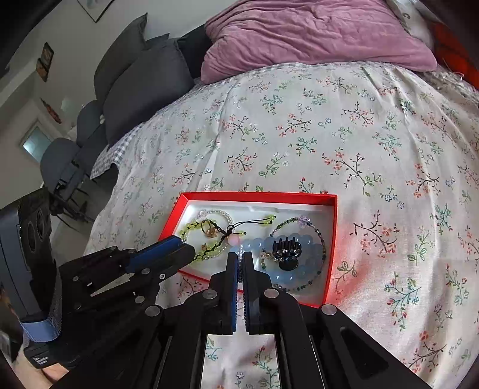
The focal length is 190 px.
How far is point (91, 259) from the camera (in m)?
0.125
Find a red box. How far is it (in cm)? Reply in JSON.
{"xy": [257, 195], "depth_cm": 17.5}
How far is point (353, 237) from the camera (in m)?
0.161
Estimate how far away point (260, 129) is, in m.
0.293
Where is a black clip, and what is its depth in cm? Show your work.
Position in the image: (286, 247)
Opposite edges: (271, 254), (301, 254)
Apparent size = 301 − 271 = 30 px
Physical size ≈ 2.3 cm
Depth = focal length × physical size ÷ apparent size = 190 × 2.3 ÷ 30 = 14.6 cm
